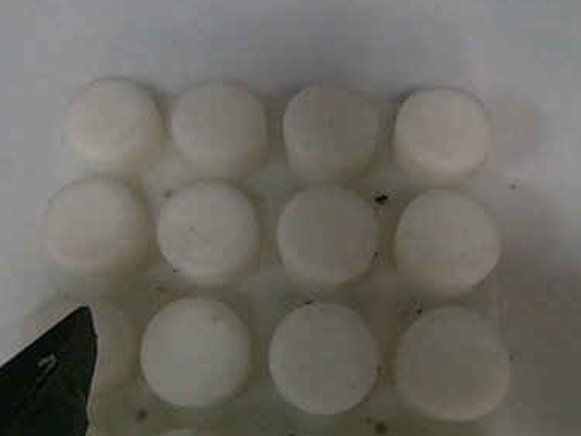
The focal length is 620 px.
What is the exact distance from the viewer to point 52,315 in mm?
150

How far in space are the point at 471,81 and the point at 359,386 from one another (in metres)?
0.101

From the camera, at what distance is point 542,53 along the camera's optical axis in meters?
0.193

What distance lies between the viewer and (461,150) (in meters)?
0.167

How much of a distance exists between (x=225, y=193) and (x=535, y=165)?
0.297 ft

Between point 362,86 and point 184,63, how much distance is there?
0.189 ft

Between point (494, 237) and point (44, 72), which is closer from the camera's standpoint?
point (494, 237)

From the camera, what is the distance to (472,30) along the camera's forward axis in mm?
197

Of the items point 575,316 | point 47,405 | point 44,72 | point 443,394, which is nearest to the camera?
point 47,405

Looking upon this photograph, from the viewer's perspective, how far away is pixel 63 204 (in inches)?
6.37

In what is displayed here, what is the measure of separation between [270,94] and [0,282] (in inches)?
3.79

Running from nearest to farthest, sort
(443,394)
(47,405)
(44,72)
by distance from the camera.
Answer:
1. (47,405)
2. (443,394)
3. (44,72)

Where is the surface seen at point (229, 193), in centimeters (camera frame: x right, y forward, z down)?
(-1.6, 16.2, -0.6)

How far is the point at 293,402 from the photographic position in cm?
14.5

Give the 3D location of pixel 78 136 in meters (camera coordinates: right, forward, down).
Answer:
(-0.058, 0.169, -0.023)

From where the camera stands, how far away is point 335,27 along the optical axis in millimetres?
199

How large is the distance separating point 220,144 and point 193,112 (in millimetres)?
13

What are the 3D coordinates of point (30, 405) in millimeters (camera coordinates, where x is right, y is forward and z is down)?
(-33, 80, 24)

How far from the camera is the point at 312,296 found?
16.7 cm

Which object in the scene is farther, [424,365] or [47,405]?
[424,365]

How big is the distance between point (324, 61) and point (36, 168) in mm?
95

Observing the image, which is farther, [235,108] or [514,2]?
[514,2]

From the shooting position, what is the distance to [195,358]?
149 millimetres
